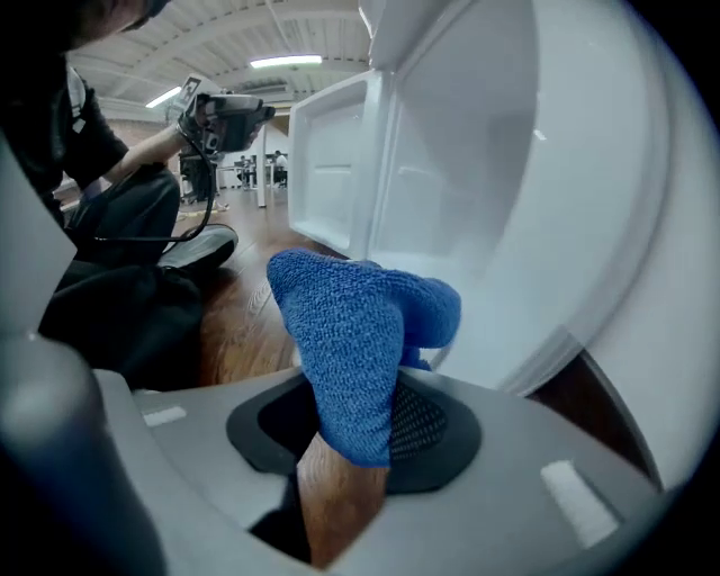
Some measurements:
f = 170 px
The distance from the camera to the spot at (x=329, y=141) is 32.0 cm.
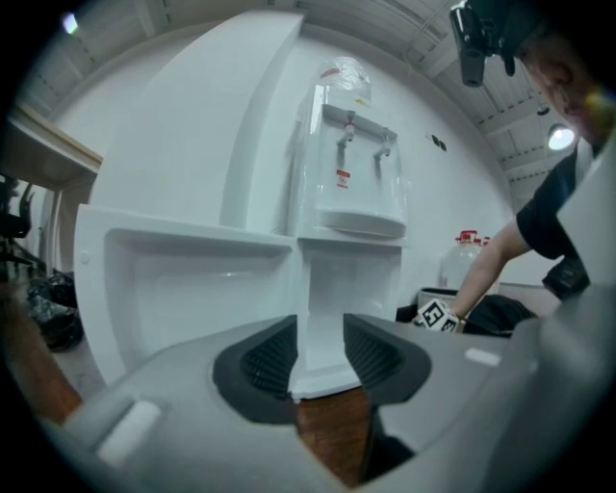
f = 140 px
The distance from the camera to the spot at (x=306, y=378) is 27.9 cm.
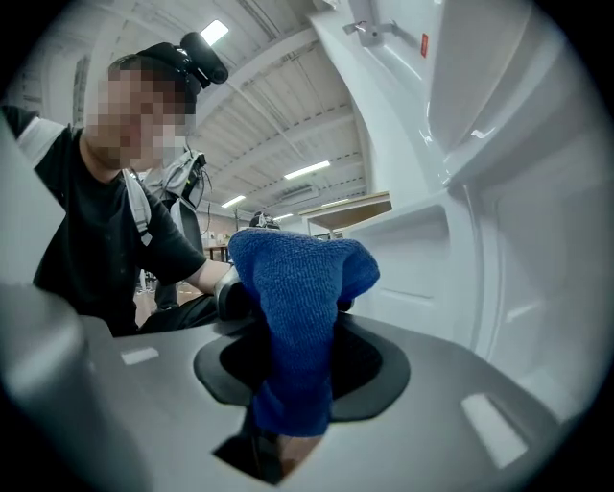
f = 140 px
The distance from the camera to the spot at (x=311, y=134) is 254.1 cm.
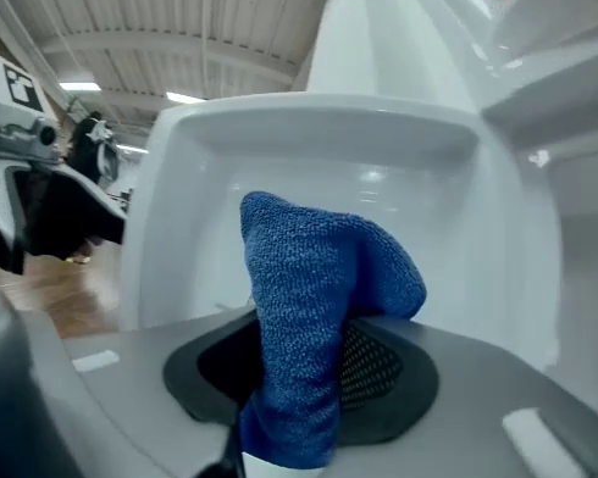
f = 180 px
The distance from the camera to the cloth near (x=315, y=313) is 7.1 cm.
